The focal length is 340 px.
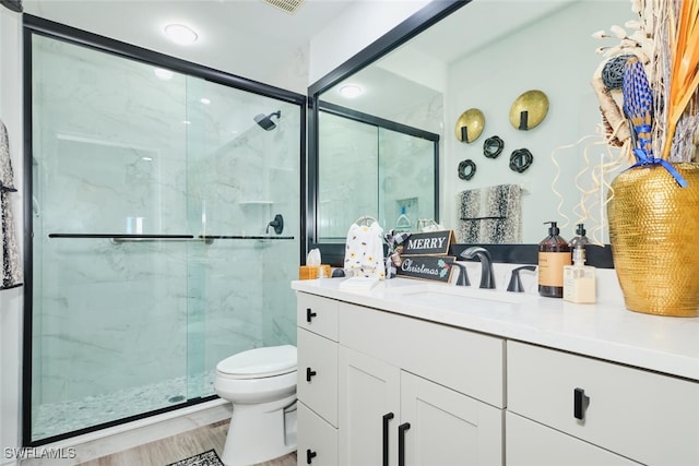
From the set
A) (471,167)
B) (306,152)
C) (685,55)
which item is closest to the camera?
(685,55)

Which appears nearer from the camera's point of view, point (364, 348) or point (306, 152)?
point (364, 348)

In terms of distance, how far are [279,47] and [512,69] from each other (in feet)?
5.64

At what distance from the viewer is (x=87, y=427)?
176 cm

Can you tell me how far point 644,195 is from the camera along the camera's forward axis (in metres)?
0.73

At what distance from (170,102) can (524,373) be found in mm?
2675

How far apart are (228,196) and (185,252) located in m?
0.51

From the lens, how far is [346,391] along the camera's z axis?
1.14 m

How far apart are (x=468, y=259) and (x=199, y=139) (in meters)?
2.06

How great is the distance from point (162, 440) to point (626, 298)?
2.13 meters

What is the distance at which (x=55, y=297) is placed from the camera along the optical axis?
2.11 m

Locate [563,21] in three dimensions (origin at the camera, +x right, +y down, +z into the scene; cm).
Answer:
(69, -69, 111)

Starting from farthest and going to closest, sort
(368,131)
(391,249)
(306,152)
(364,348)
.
(306,152) > (368,131) > (391,249) > (364,348)

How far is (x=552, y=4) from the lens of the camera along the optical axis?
113cm

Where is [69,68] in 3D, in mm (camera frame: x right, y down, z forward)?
(-1681, -990, 2055)

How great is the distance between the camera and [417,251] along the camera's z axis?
1529mm

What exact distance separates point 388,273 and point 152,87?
2.11 m

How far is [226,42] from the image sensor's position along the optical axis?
7.48 ft

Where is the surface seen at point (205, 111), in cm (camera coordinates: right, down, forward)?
(-99, -83, 236)

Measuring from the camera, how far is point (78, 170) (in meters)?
2.20

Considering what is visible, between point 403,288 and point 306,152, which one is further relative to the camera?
point 306,152

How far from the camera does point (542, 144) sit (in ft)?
3.77
